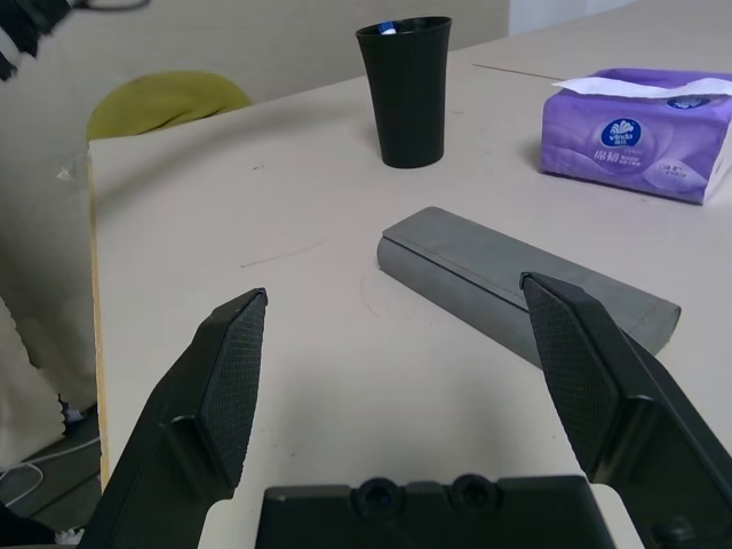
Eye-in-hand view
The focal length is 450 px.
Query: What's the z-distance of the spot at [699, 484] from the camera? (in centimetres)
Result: about 6.7 cm
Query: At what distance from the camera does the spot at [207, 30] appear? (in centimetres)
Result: about 105.0 cm
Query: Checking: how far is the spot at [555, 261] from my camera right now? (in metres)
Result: about 0.237 m
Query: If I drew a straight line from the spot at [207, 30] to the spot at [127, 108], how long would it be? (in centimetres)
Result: about 30.5 cm
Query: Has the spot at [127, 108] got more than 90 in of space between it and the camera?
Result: nope
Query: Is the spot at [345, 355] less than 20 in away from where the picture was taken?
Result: yep
